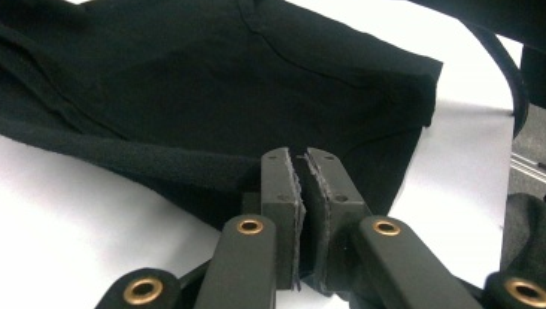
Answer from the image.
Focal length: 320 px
From the lens, the dark cloth @ x=214, y=72 is about 27.9 cm away.
Along the camera's viewing axis, the spot at x=524, y=130 is 138.6 cm out.
Measured in 3D, the distance from the dark cloth @ x=214, y=72 to the spot at x=173, y=15 is 10.2 cm.
